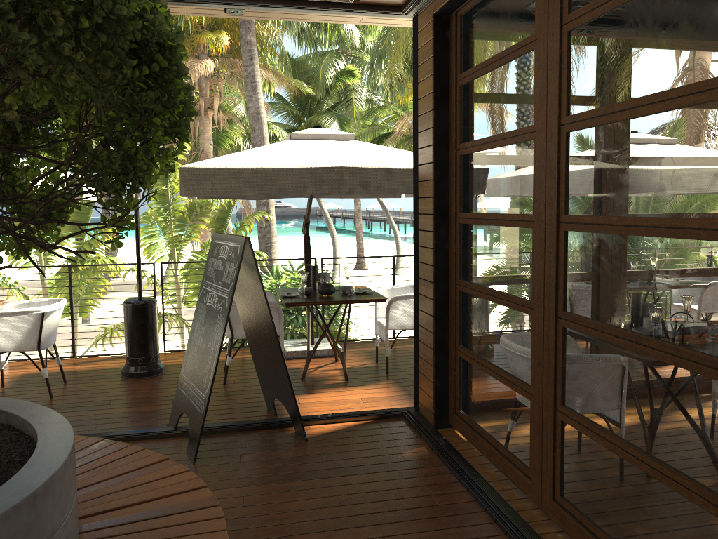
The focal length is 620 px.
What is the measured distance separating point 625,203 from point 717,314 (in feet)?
1.98

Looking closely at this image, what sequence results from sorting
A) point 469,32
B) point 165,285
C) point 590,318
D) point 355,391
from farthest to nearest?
1. point 165,285
2. point 355,391
3. point 469,32
4. point 590,318

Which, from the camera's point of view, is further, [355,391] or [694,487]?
[355,391]

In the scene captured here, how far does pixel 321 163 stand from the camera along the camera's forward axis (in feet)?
15.6

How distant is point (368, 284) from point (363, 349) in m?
22.0

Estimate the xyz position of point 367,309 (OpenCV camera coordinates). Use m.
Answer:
(0.31, 1.82, 21.98)

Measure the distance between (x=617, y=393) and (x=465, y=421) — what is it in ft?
5.69

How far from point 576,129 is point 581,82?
20 centimetres

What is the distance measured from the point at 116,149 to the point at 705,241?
1824 mm

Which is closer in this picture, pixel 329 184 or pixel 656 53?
pixel 656 53

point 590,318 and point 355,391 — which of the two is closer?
point 590,318

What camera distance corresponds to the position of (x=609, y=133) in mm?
2542

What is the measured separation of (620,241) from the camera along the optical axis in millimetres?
2492

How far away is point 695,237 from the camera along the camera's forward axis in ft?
6.83

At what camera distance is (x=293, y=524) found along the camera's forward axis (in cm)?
310

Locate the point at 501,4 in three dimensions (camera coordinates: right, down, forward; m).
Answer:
(0.80, -1.41, 3.46)

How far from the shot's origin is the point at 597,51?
2.61 m

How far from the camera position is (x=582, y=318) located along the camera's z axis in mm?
2756

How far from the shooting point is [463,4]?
12.9 feet

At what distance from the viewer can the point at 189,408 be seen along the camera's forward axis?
4.14 metres

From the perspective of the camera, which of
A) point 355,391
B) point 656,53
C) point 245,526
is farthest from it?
point 355,391

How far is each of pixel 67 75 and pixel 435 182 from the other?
10.8 feet

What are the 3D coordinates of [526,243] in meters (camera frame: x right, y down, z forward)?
(0.88, -0.08, 3.27)
